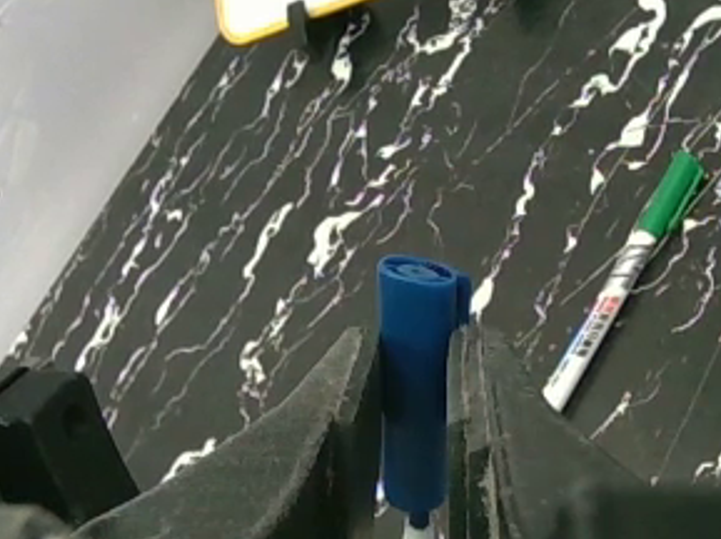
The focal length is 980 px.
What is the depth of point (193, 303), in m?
0.595
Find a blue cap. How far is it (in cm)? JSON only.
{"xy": [427, 295], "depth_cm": 14.2}
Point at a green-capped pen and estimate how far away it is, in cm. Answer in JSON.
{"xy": [682, 183], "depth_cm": 42.2}
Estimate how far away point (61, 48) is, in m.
0.716
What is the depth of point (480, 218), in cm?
49.2
